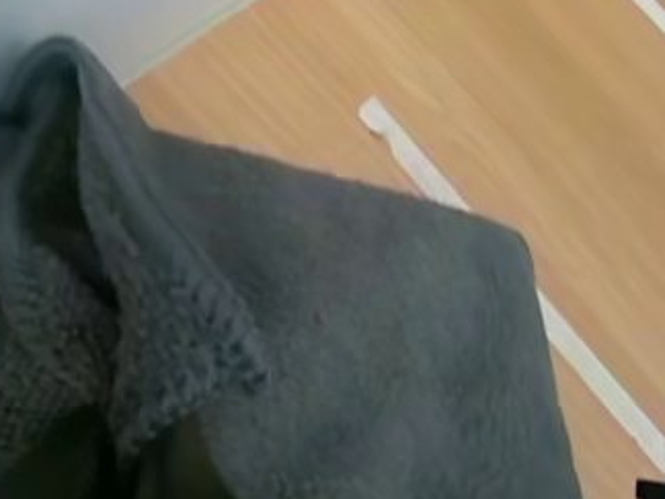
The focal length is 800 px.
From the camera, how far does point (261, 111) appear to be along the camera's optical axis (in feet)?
0.946

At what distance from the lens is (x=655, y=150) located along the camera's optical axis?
0.369 meters

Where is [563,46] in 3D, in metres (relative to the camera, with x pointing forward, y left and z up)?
(0.363, -0.099, 0.089)

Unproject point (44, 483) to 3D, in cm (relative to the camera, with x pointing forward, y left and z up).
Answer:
(8.9, 3.3, -2.7)

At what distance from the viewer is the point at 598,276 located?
1.100 ft

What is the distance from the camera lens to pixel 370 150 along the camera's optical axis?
11.99 inches

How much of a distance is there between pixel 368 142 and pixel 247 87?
0.051 metres

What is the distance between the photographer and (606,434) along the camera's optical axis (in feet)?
1.036

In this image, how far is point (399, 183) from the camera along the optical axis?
30.7 centimetres

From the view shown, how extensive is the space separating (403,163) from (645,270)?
0.115 meters

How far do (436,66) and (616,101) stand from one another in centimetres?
9.1

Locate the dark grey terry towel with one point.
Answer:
[372,366]

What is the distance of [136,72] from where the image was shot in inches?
10.57

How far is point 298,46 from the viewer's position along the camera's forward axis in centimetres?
30.3

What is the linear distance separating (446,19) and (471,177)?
2.75 inches
